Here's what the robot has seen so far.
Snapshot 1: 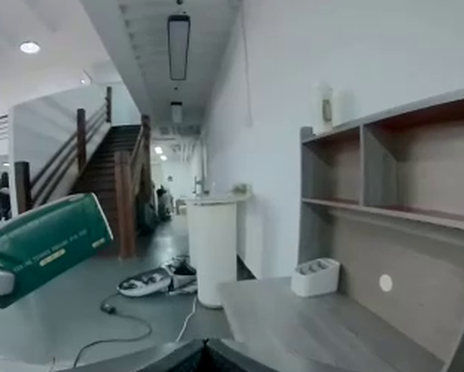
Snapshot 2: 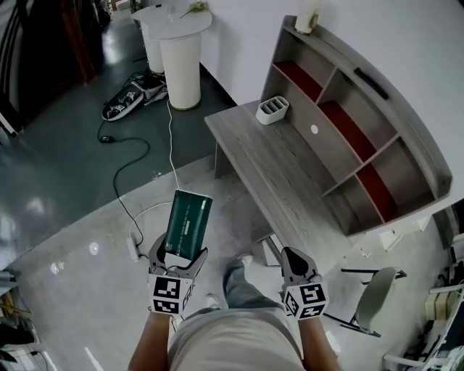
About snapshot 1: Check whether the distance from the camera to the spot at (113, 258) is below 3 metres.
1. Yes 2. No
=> 1
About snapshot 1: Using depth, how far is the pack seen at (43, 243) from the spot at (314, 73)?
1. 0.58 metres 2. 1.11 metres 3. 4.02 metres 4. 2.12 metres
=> 2
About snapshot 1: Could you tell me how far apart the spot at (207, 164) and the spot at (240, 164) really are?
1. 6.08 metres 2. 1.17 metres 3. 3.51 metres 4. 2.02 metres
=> 4
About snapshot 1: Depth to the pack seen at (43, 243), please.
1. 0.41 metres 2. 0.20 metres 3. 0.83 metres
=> 2
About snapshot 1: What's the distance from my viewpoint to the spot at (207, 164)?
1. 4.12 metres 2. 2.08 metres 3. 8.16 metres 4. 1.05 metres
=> 1
